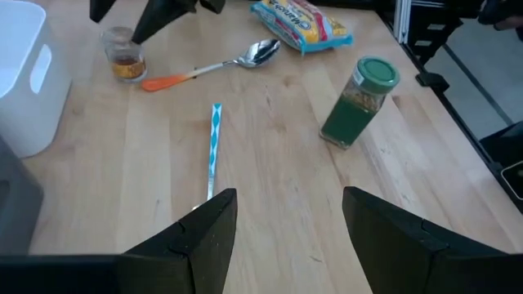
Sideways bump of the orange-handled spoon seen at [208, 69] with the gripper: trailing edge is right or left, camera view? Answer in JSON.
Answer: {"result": "right"}
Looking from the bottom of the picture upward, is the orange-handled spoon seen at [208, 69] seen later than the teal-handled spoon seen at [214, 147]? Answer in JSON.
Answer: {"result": "yes"}
